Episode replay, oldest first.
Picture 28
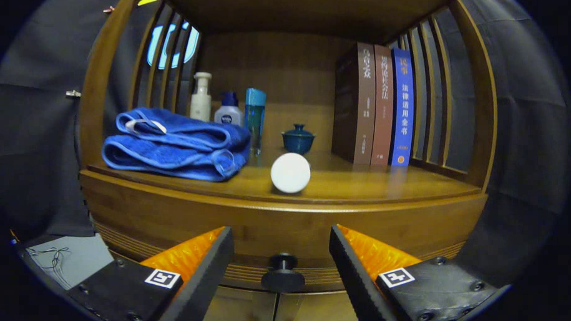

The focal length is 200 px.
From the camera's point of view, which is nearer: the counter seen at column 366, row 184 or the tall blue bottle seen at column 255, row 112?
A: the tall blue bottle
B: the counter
B
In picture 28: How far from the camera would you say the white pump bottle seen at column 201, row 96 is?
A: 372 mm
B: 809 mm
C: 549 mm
A
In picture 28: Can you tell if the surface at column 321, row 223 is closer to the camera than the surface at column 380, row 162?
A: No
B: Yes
B
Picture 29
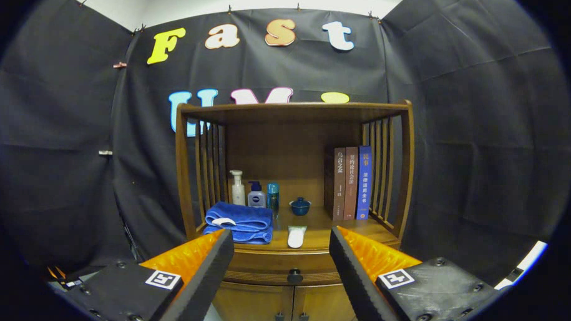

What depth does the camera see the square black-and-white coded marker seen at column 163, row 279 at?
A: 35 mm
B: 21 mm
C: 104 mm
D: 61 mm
D
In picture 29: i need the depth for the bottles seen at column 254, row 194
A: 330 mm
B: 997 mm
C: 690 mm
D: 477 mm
C
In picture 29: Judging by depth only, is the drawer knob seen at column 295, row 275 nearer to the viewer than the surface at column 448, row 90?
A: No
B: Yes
B
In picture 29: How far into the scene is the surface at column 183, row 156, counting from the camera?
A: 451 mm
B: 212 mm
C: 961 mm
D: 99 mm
A
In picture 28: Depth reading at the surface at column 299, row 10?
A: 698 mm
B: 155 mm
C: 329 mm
C
